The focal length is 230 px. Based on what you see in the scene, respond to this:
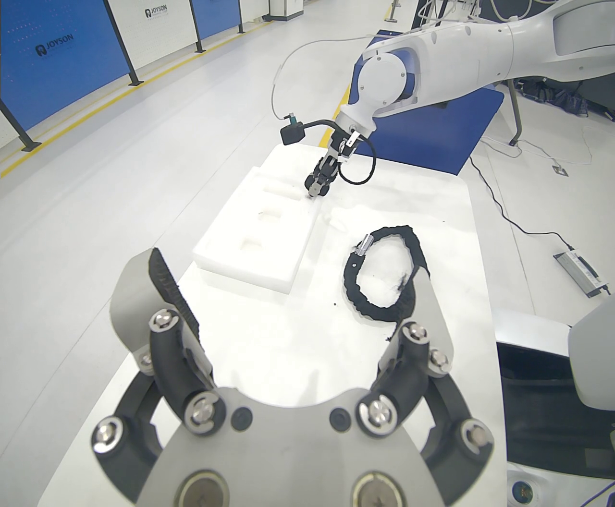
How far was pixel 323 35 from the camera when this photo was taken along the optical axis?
3.969m

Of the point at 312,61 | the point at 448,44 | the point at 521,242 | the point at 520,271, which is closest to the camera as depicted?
the point at 448,44

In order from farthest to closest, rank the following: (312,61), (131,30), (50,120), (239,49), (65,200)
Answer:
(239,49) → (312,61) → (131,30) → (50,120) → (65,200)

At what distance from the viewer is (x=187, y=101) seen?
236.7 centimetres

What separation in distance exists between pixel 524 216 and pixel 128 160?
2.946 metres

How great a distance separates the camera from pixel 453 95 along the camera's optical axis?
0.362 meters

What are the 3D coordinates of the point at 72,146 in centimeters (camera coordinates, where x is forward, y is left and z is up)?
(191.2, 198.8, 100.2)

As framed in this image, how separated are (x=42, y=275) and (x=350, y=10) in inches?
326.71

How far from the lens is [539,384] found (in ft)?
1.928

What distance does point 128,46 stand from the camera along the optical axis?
2449 mm

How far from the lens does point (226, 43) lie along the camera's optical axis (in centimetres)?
370.0

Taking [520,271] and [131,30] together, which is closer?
[520,271]

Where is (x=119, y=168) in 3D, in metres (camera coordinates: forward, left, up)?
(1.711, 1.352, 0.688)

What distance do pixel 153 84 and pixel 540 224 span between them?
4.073 meters

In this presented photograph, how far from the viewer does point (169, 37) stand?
2877 mm

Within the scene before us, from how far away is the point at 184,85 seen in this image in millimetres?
2636

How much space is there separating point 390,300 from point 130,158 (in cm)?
219.6

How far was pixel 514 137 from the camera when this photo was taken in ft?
6.383

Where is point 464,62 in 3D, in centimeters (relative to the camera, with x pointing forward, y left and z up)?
(31.9, -25.8, 29.5)

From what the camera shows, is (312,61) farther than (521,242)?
Yes

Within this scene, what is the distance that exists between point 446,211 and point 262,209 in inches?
18.65

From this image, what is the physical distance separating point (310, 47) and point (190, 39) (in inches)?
71.97
